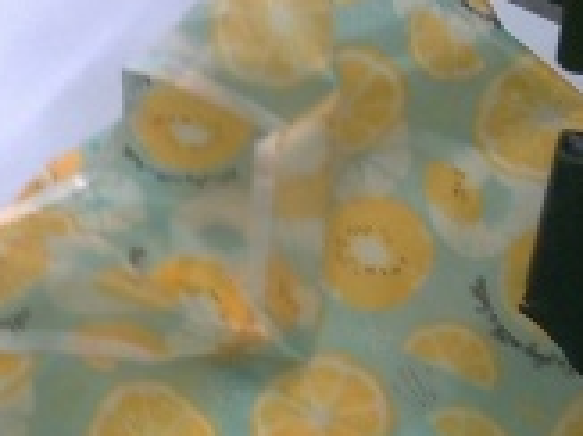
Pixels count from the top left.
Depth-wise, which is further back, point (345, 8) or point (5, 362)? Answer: Checking point (345, 8) against point (5, 362), the farther from the camera turns out to be point (345, 8).
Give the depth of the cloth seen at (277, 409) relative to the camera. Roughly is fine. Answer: Looking through the camera, the cloth seen at (277, 409) is about 284 mm away.
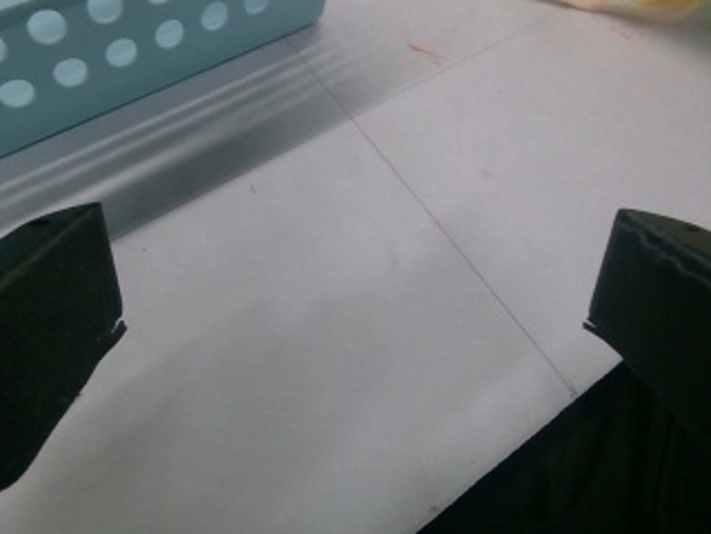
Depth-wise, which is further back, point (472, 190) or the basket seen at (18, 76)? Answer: Checking point (472, 190) against the basket seen at (18, 76), the farther from the camera turns out to be point (472, 190).
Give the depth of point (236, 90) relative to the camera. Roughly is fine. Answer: Looking through the camera, point (236, 90) is about 161 mm away.
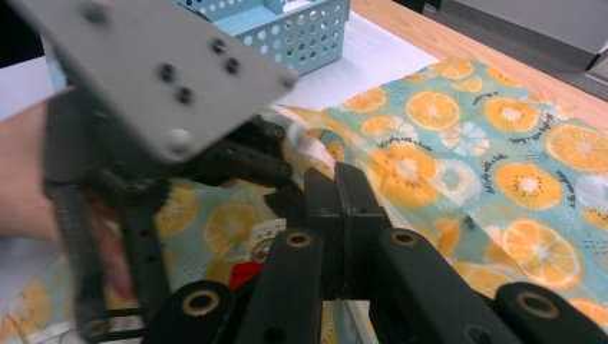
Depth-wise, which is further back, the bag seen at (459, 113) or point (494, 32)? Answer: Checking the bag seen at (459, 113) against point (494, 32), the farther from the camera turns out to be point (494, 32).
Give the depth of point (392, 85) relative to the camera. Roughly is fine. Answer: Looking through the camera, point (392, 85) is about 334 mm away.
